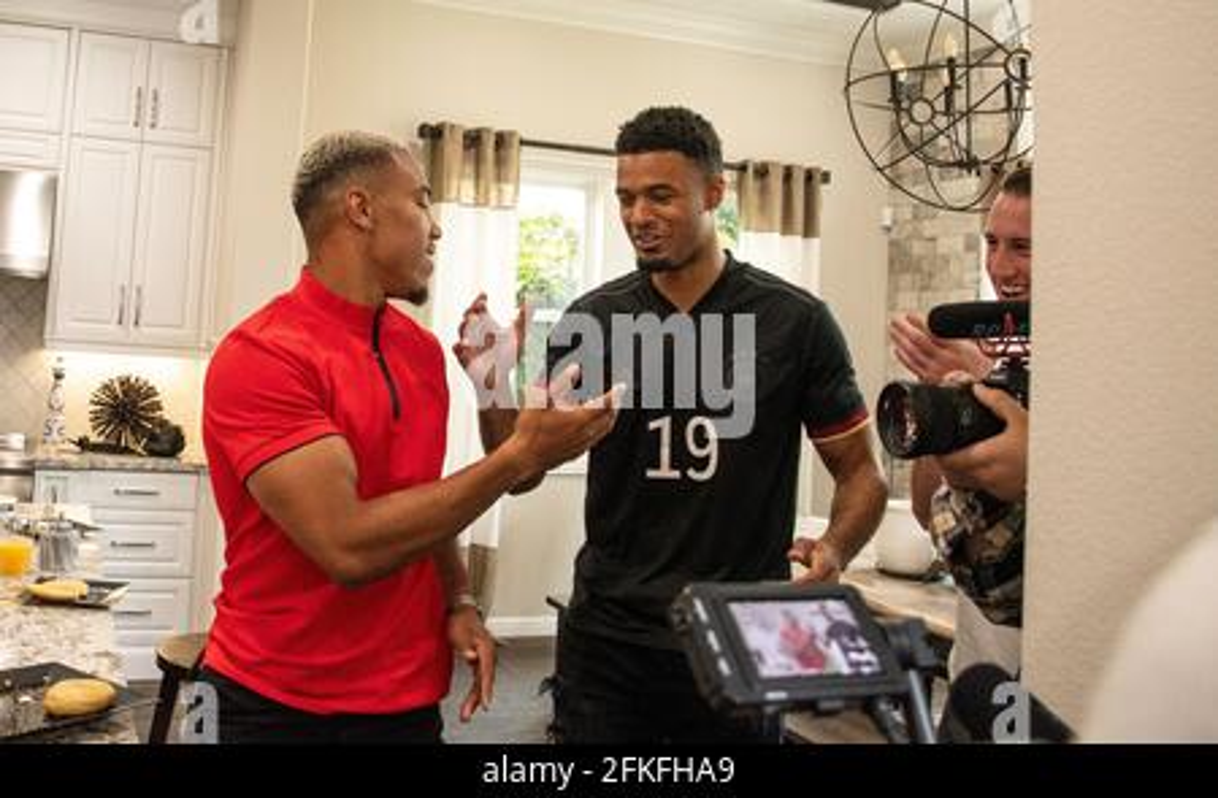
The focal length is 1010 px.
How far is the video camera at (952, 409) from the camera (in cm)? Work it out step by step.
Opposite edges: (950, 302), (950, 453)
Actual span ≈ 13.7 cm
Span in the image = 453 − 302 = 151 px
Distance from the camera = focal length × actual span ÷ span in the image = 1010 × 13.7 ÷ 151 = 91.6 cm
